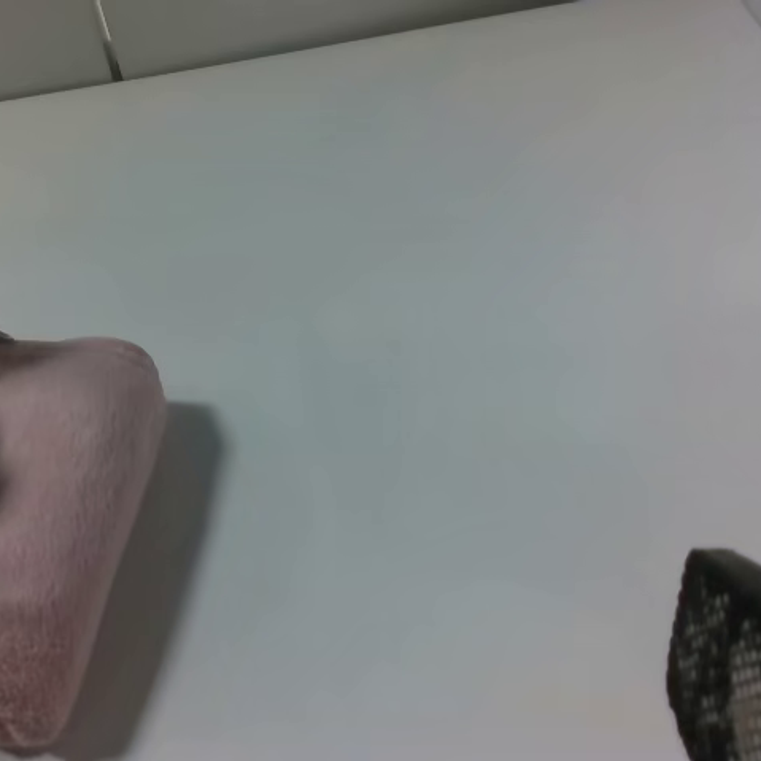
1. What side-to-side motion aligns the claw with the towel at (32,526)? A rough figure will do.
9 cm left
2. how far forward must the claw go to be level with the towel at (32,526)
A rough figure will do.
21 cm
